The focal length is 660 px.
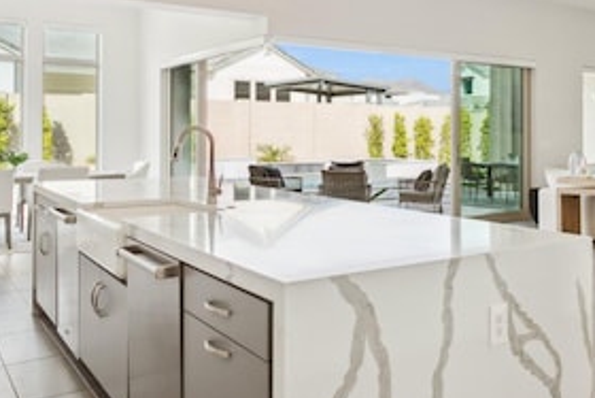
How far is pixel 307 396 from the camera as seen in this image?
160 centimetres

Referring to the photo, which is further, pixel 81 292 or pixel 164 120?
pixel 164 120

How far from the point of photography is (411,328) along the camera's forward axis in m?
1.75

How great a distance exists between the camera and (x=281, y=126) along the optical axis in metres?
10.1

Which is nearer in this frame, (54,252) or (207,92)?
(54,252)

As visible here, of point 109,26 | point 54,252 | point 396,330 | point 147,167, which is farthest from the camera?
point 109,26

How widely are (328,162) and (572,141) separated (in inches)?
143

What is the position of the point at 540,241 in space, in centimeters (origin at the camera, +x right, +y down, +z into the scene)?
(78, 13, 205)

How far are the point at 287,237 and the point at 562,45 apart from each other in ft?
27.1

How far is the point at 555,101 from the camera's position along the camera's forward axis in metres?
9.08

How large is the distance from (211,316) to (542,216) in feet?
20.8

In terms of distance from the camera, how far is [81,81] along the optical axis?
10.4m

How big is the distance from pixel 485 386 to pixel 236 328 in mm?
728

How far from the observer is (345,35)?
7.19 m

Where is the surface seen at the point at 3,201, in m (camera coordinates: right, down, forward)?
(-2.87, -0.01, 6.89)

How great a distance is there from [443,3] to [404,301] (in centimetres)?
692

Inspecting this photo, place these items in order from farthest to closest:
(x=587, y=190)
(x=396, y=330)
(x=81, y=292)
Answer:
(x=587, y=190) → (x=81, y=292) → (x=396, y=330)

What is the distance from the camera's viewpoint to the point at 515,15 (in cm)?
856

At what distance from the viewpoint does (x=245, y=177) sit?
9330 millimetres

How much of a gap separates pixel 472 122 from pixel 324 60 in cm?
218

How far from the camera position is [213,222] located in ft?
8.45

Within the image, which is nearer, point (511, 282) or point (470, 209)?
point (511, 282)

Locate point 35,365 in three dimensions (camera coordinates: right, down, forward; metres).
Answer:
(-1.34, 0.84, 3.69)
